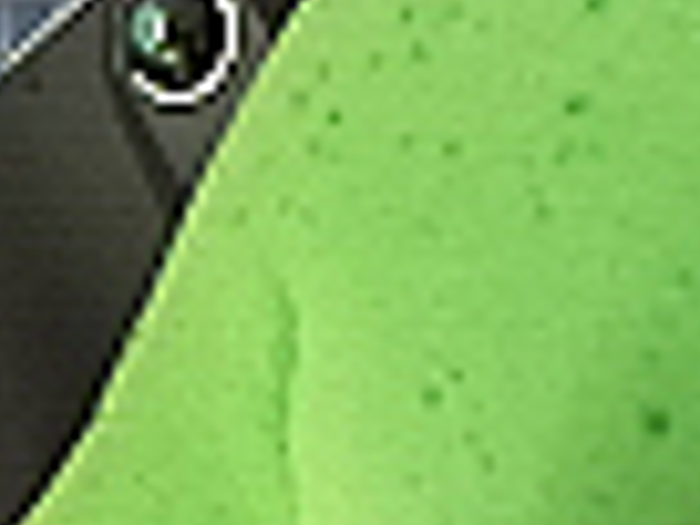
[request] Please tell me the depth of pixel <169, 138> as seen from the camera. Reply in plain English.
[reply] The camera is separated from pixel <169, 138> by 339 millimetres.
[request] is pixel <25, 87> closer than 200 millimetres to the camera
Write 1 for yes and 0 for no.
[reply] 0
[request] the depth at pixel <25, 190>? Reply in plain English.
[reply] Relative to the camera, pixel <25, 190> sits at a depth of 380 millimetres.
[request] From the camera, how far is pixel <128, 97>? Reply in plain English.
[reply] The distance between the camera and pixel <128, 97> comes out to 349 millimetres.
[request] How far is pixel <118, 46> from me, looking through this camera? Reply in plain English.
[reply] The camera sees pixel <118, 46> at a depth of 352 millimetres.
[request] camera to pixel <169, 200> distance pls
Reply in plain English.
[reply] Measured from the camera, pixel <169, 200> is 341 millimetres away.
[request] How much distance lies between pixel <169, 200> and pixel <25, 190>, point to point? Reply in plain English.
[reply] A string stretched from pixel <169, 200> to pixel <25, 190> would measure 82 millimetres.
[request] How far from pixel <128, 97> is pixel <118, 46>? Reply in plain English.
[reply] Measured point to point, pixel <118, 46> and pixel <128, 97> are 22 millimetres apart.
